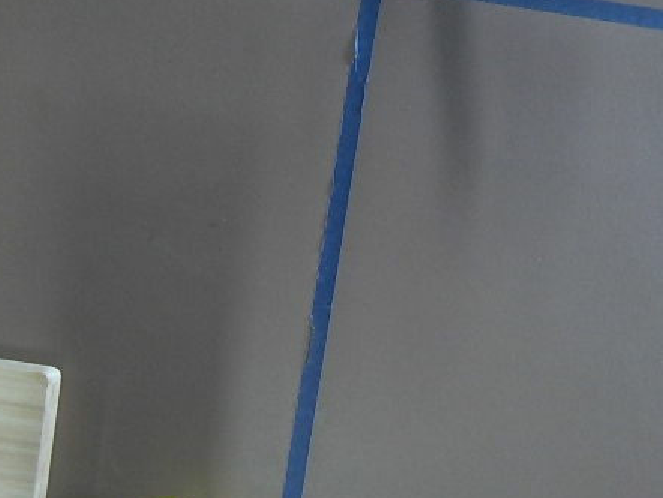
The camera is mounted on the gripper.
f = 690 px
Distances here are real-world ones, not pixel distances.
Distance from point 456,273 to point 165,105?
It's about 7.0 inches.
Depth reading at point 479,294?
14.5 inches, roughly.
Compute the depth of point 456,273 in camera coordinates.
14.5 inches.
Length of the straight line joining point 411,423 and point 479,294?
The distance is about 3.1 inches.
